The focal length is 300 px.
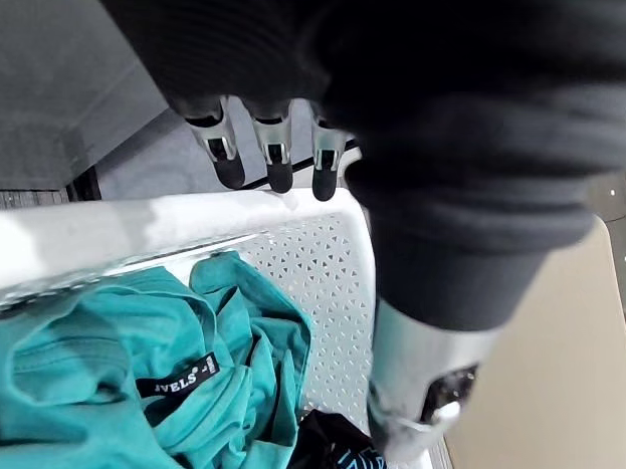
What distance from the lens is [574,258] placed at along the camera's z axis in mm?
294

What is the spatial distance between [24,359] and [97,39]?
30.1 centimetres

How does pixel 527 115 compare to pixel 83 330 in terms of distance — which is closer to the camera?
pixel 527 115

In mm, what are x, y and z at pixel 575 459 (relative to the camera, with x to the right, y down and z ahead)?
(266, 228, 292)

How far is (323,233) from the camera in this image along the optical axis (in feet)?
0.861

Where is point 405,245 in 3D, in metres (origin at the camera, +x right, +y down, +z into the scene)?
(0.019, 0.002, 0.063)

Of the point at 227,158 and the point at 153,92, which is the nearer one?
the point at 227,158

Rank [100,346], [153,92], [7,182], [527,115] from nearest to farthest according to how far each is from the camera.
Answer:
[527,115] → [100,346] → [153,92] → [7,182]

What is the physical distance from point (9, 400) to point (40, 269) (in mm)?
43

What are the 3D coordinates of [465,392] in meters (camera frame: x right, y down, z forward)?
(0.041, 0.042, 0.079)

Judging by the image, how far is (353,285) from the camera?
0.858 feet

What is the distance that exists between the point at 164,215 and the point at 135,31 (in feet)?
0.210

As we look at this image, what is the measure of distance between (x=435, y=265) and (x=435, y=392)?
0.139 ft

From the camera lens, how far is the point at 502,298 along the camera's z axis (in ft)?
0.203

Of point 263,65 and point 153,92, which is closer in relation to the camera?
point 263,65

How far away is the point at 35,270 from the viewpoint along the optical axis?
84mm

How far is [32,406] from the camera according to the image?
0.092 metres

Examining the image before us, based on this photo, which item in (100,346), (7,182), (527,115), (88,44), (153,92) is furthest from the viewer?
(7,182)

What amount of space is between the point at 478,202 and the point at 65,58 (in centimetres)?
39.4

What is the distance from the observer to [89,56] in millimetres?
302

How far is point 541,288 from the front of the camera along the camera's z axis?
299mm

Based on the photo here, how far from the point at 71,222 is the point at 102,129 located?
0.457 metres

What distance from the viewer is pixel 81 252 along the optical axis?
93mm
